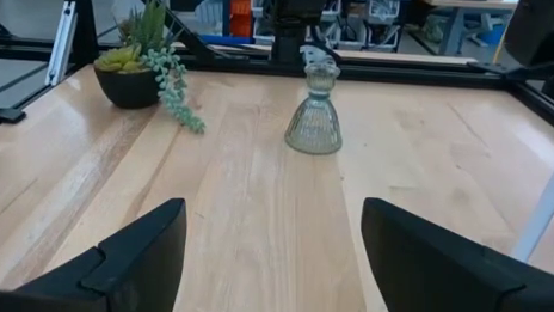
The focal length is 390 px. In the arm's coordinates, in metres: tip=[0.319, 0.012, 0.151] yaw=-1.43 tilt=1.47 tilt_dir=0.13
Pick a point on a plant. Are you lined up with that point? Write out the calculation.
Plant: pixel (159, 60)
Spot straight below the gripper: below the picture
Offset right in the picture ≈ -0.109 m
Offset up in the picture ≈ 0.429 m
Picture right, in the arm's axes = (cos(yaw), sin(yaw)) = (cos(-1.43), sin(-1.43)) = (0.140, -0.990)
Picture up, in the arm's axes = (-sin(yaw), cos(yaw)) = (0.990, 0.140)
Move = offset right * picture right + offset up * picture up = -0.109 * (0.140, -0.990) + 0.429 * (0.990, 0.140) = (0.409, 0.168) m
New position = tip + move = (0.319, 0.012) + (0.409, 0.168) = (0.728, 0.180) m
Length of the move = sqrt(0.409^2 + 0.168^2) = 0.442 m
Lined up (within 0.02 m)? 0.442 >= 0.02, so no
